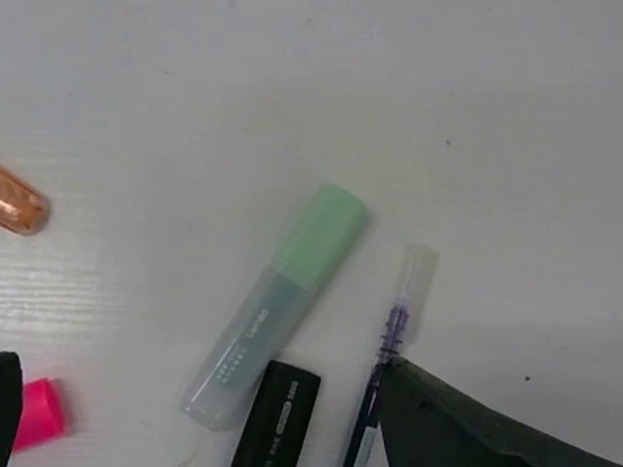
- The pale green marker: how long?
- About 0.118 metres.
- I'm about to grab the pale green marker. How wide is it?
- About 0.024 metres.
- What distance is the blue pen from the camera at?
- About 0.279 metres.
